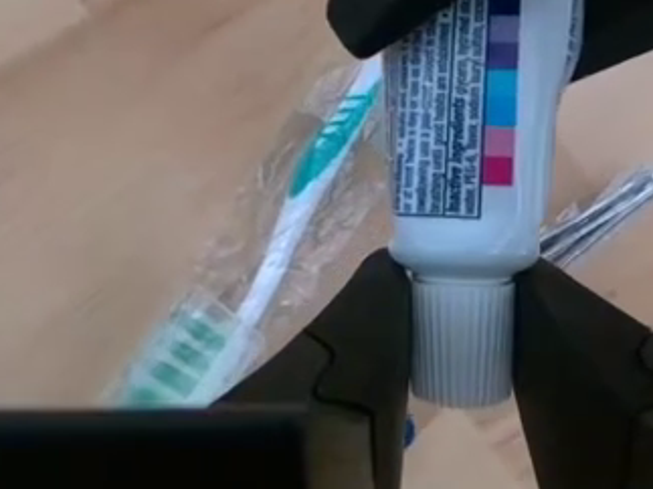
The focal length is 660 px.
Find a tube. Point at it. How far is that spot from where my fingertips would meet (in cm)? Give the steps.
Where the fingertips would meet: at (460, 286), depth ~ 11.0 cm
Tube: at (482, 65), depth ~ 9.0 cm
Forward = object depth - fingertip depth = 9.0 - 11.0 = -2.0 cm
Right of the fingertips ~ 0.1 cm
Down from the fingertips ~ -3.4 cm
Distance = sqrt(forward**2 + right**2 + down**2) = sqrt((-2.0)**2 + 0.1**2 + (-3.4)**2) = 3.9 cm
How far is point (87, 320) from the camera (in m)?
0.152
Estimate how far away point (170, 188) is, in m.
0.163
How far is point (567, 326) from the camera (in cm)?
7.7
